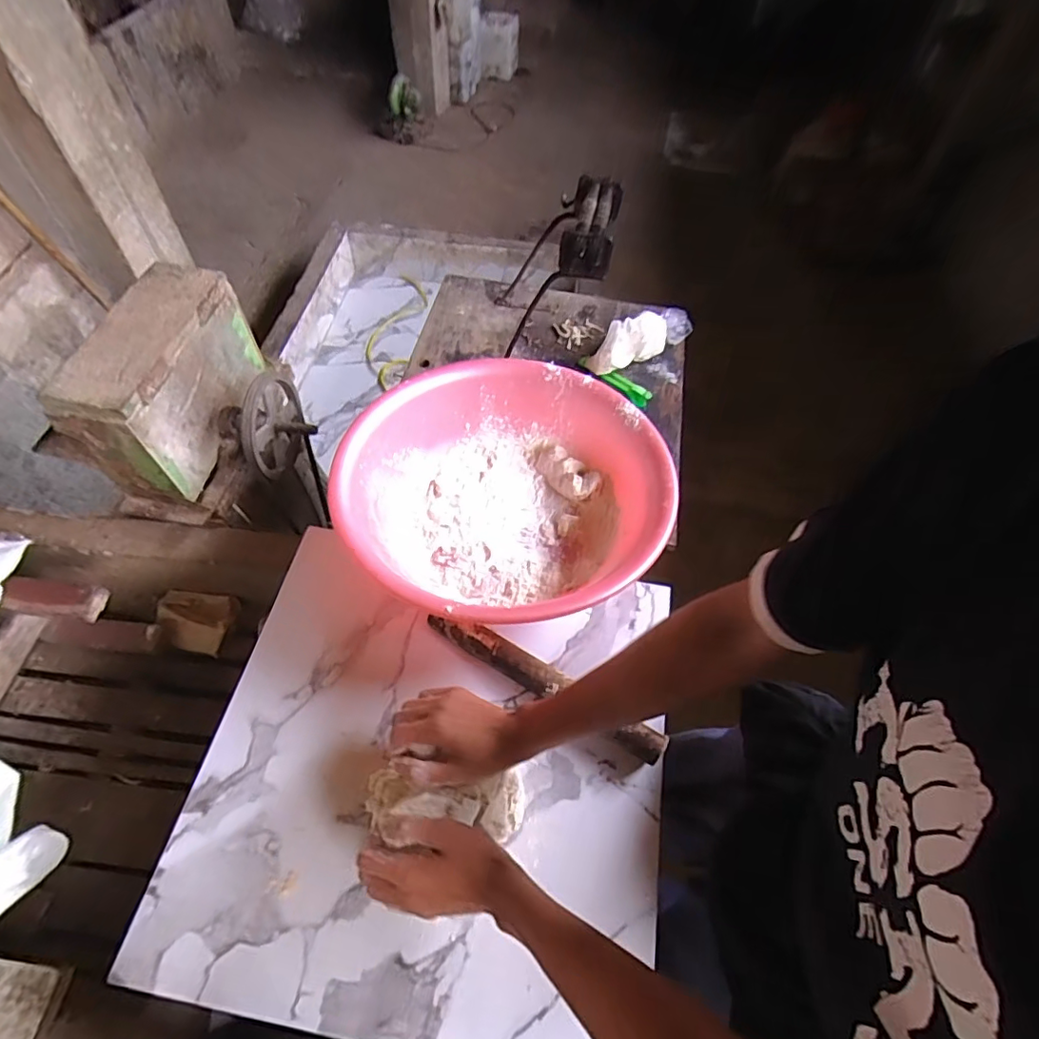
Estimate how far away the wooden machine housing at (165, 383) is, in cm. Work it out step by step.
Opposite edges: (230, 283), (84, 453)
Real size ≈ 38.7 cm
Apparent size = √((230 − 84)² + (453 − 283)²) = 224 px
Focal length ≈ 550 px
Distance = focal length × real size ÷ apparent size = 550 × 38.7 ÷ 224 = 95.0 cm
